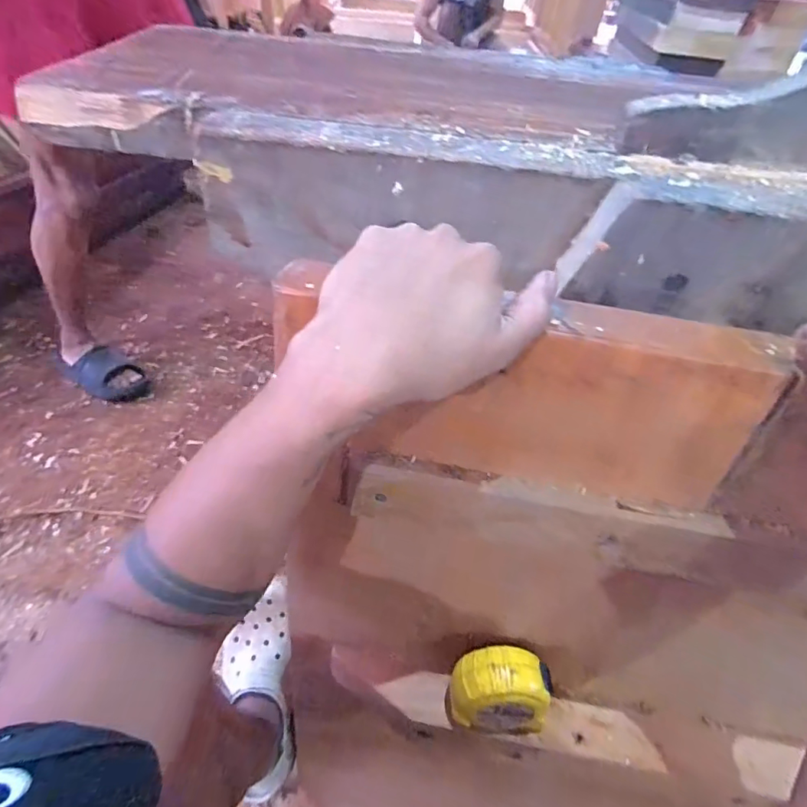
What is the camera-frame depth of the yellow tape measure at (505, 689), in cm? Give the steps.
Edge pixels: (446, 691), (552, 691)
Actual span across the view ≈ 8.4 cm
Span in the image = 552 − 446 = 106 px
Focal length ≈ 490 px
Depth = focal length × actual span ÷ span in the image = 490 × 8.4 ÷ 106 = 38.8 cm
